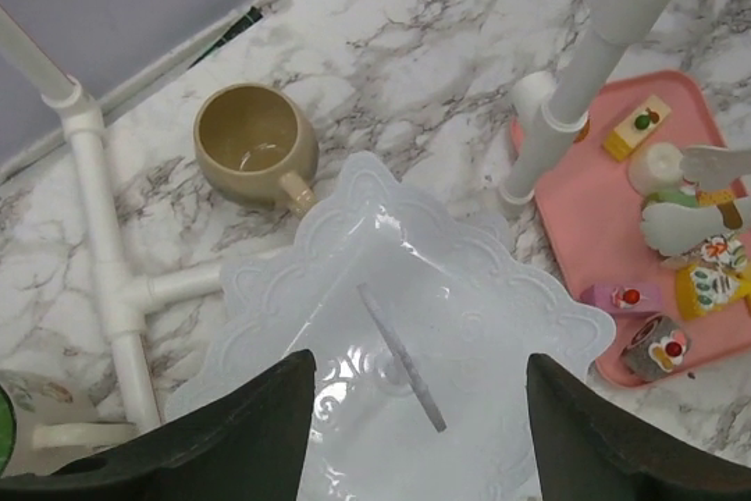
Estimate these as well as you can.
If I push the tan mug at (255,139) from its right side, will it move away from the centre or toward the centre of the photo? away from the centre
Should a person facing the camera turn left to look at the pink tray at (588,205)? yes
The pink tray at (588,205) lands on which side, right or left, if the image is flipped top-to-bottom? right
